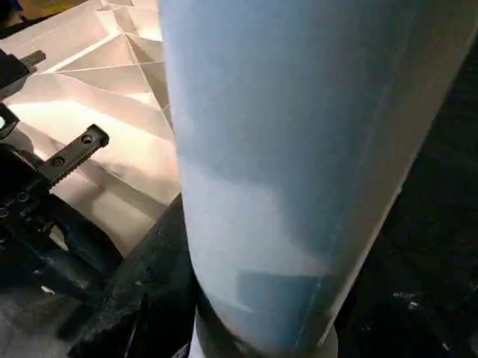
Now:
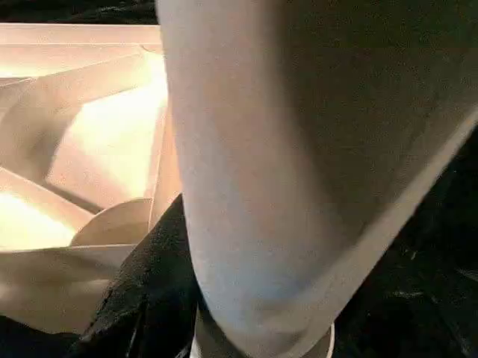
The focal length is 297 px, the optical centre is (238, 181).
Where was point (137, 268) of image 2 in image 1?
on the gripper
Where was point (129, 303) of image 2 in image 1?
on the gripper
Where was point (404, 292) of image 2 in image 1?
on the gripper
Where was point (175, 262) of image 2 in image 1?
on the gripper
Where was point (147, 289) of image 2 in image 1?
on the gripper
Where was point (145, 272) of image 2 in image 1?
on the gripper
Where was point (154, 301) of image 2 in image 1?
on the gripper
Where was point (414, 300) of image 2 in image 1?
on the gripper
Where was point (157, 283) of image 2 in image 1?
on the gripper
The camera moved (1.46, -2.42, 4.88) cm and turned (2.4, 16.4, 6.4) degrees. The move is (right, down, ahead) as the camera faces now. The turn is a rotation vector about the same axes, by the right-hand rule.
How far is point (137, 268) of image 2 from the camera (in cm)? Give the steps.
Match in image 1: it moves with the camera, so can't triangulate
Depth by eye ≈ 6.8 cm
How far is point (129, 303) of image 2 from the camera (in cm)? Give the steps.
Match in image 1: it moves with the camera, so can't triangulate
Depth by eye ≈ 6.0 cm
